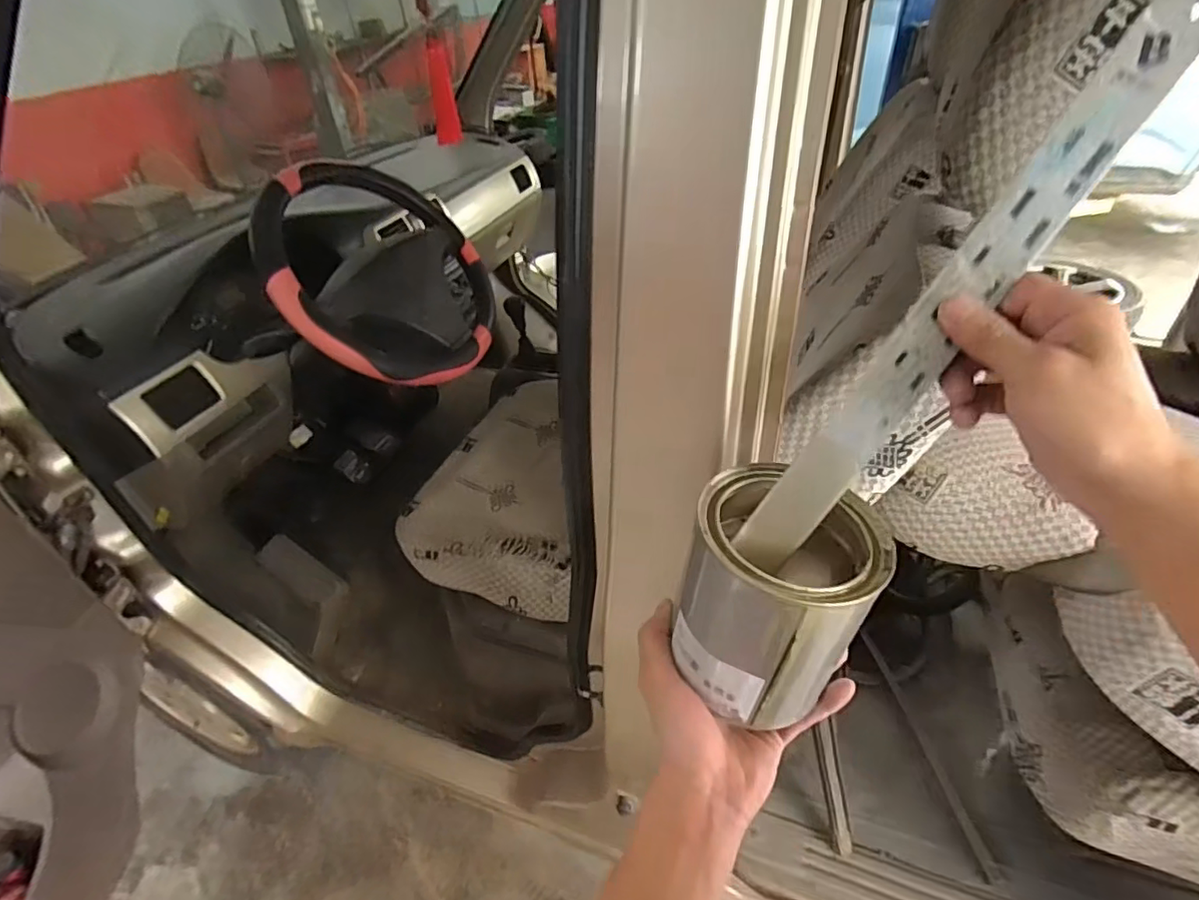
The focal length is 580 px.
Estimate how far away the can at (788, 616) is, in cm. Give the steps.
Edges: (850, 491), (753, 730)
Physical size ~ 16.0 cm
Apparent size = sqrt((850 - 753)**2 + (730 - 491)**2) = 258 px
Distance from the camera = focal length * physical size / apparent size = 580 * 16.0 / 258 = 36.0 cm
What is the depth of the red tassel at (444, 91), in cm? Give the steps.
Edges: (436, 37), (451, 145)
Physical size ~ 18.8 cm
Apparent size = sqrt((451 - 436)**2 + (145 - 37)**2) = 109 px
Distance from the camera = focal length * physical size / apparent size = 580 * 18.8 / 109 = 100.0 cm
